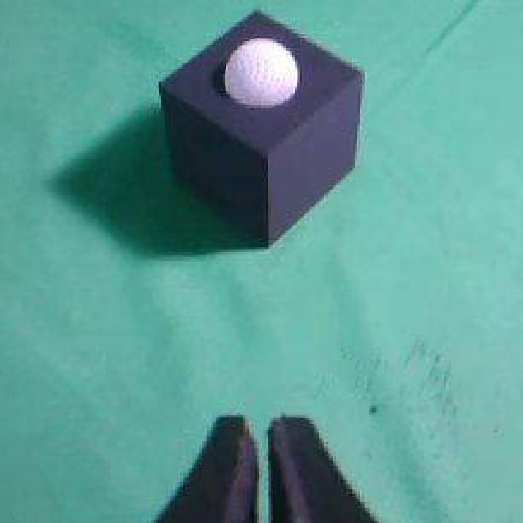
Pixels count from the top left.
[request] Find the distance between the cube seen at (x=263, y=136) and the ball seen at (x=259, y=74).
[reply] Around 3.5 centimetres, point to point.
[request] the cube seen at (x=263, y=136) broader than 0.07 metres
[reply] Yes
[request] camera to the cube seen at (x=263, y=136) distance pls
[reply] It's 43.2 centimetres away.
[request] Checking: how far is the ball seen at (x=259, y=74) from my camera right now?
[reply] Somewhere near 44.2 centimetres.
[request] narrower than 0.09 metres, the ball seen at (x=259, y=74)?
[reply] Yes
